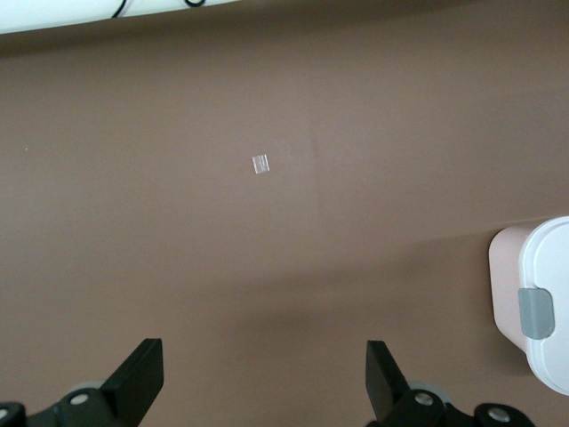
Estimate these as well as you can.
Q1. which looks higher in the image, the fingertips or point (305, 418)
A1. The fingertips are higher in the image.

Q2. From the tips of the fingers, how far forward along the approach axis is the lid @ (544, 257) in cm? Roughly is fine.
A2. Roughly 28 cm.

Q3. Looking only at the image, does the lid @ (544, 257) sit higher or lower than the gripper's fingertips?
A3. In the image, the lid @ (544, 257) appears higher than the gripper's fingertips.

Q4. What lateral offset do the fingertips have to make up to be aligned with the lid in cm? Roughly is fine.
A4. Just about 34 cm right.

